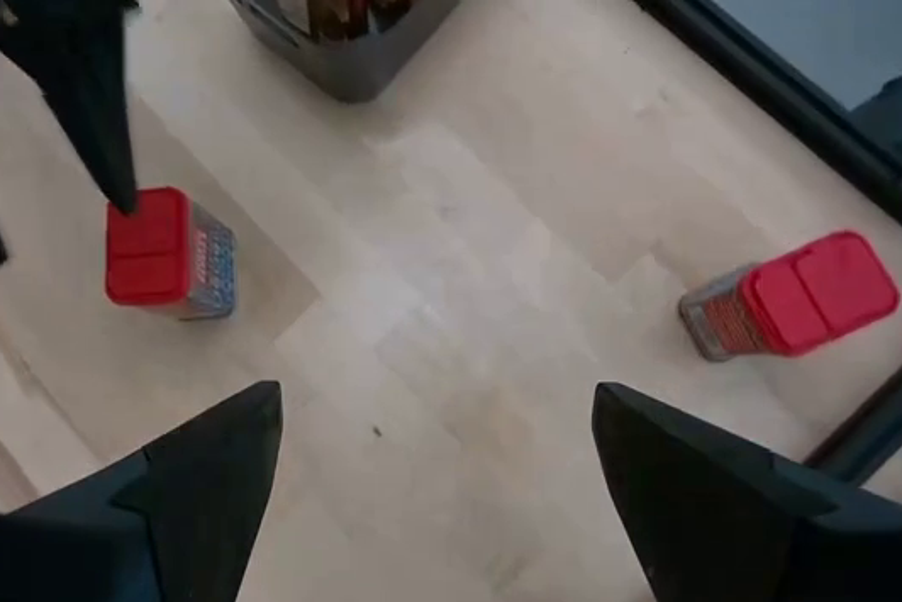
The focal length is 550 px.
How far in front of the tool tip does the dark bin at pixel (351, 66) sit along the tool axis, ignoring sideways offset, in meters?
Still 0.270 meters.

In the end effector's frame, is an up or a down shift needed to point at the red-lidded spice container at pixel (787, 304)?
Move down.

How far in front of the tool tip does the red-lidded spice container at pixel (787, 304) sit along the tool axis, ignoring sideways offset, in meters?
Still 0.155 meters.

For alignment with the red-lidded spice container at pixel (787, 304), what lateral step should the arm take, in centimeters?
From here, 18.7 centimeters right.

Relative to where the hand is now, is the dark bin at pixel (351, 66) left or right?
It's left for the dark bin at pixel (351, 66).

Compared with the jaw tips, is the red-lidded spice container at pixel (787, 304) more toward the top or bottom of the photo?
The red-lidded spice container at pixel (787, 304) is closer to the top edge than the jaw tips.

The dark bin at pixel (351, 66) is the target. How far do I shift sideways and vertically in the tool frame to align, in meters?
The gripper should go 0.031 meters left and 0.076 meters up.

